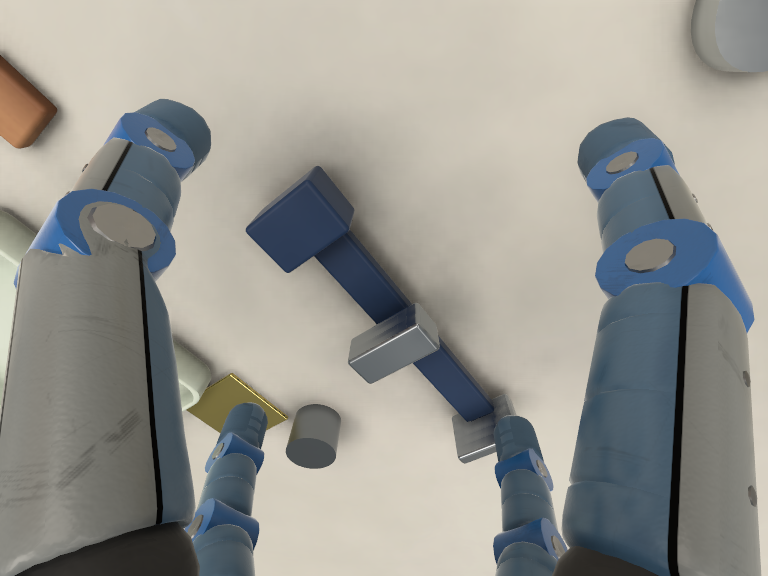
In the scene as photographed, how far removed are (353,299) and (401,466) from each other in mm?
156

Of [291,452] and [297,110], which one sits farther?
[291,452]

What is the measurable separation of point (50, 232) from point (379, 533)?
0.369 metres

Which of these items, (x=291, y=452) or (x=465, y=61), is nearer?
(x=465, y=61)

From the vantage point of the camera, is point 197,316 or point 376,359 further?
point 197,316

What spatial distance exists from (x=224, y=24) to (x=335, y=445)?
22.2 centimetres

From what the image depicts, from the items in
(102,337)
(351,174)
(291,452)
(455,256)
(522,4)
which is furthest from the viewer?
(291,452)

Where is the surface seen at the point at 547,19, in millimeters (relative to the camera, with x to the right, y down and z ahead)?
(60, -98, 134)

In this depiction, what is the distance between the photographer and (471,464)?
0.277 metres

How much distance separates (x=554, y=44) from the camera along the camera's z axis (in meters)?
0.138

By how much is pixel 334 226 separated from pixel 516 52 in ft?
0.314

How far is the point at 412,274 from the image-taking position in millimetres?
192

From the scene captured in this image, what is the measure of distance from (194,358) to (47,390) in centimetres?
19.7

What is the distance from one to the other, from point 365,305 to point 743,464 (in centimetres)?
15.2

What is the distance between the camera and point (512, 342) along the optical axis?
21.4 cm

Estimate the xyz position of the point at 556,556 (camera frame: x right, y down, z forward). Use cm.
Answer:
(5.1, 8.0, 10.9)

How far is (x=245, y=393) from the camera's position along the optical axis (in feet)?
0.783

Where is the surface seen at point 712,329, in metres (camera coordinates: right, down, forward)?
(0.043, 0.005, 0.049)

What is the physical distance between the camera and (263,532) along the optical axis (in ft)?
1.121

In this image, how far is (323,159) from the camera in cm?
16.2

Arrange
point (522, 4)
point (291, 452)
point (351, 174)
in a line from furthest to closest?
point (291, 452)
point (351, 174)
point (522, 4)

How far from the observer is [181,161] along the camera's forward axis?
0.279ft

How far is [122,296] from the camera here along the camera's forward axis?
53mm
